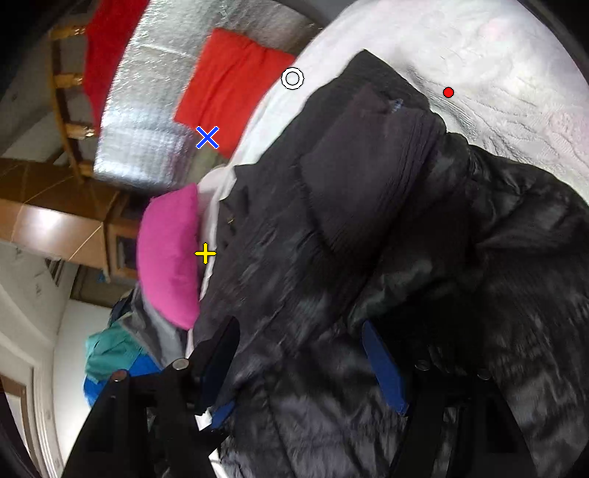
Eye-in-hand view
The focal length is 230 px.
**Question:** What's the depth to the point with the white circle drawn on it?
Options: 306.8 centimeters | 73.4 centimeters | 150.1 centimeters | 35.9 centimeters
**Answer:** 35.9 centimeters

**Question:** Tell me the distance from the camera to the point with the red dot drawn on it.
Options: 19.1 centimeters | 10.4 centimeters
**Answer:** 10.4 centimeters

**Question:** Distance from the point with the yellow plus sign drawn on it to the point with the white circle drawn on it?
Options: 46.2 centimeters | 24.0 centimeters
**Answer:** 46.2 centimeters

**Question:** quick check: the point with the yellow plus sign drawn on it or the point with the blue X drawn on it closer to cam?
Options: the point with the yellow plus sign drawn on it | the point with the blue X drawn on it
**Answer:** the point with the yellow plus sign drawn on it

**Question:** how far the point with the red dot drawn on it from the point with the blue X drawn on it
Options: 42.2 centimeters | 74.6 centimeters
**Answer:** 74.6 centimeters

